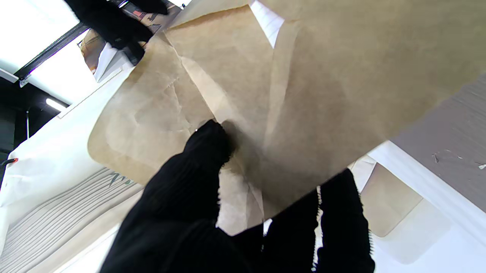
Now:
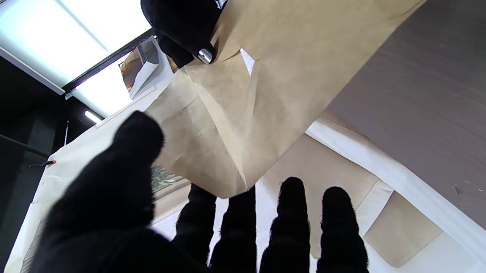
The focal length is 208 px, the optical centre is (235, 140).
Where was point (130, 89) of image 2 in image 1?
[94, 71]
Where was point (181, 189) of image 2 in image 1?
hidden
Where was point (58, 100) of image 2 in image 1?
[11, 88]
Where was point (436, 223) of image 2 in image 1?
[416, 192]
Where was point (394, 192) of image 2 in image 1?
[377, 164]
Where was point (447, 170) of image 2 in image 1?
[428, 140]
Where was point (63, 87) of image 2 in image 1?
[15, 73]
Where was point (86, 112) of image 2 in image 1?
[47, 100]
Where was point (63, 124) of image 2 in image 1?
[23, 115]
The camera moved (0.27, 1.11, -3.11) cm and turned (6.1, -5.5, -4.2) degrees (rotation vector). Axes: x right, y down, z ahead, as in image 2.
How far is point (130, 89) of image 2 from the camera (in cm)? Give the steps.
Same point in image 1: (94, 71)
Lens distortion: small
With the camera's turn undone = (94, 71) rotated by (-6.1, 5.5, 4.2) degrees = (129, 89)
Shift in x = 129 - 130 = -1 px, too small to triangulate
Depth by eye ≈ 250.4 cm
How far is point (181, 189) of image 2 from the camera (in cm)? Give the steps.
Same point in image 1: hidden, so can't triangulate
Depth by eye ≈ 62.5 cm
